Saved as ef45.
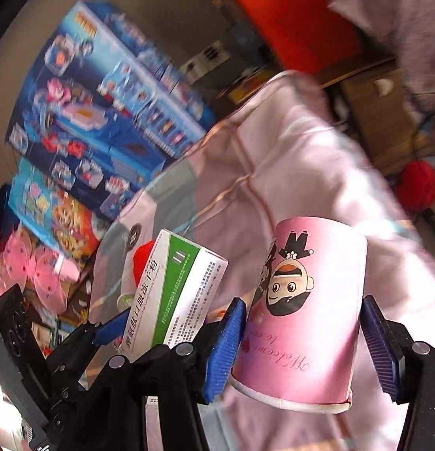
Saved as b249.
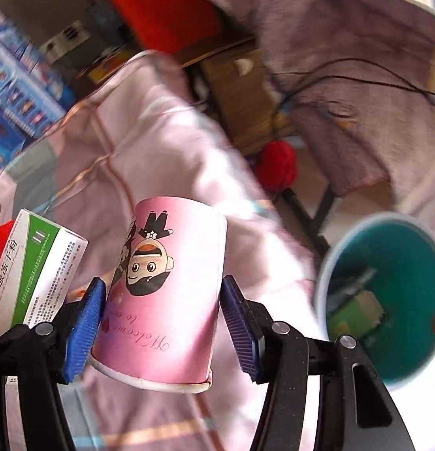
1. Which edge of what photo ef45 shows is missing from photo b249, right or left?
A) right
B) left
B
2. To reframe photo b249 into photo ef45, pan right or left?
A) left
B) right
A
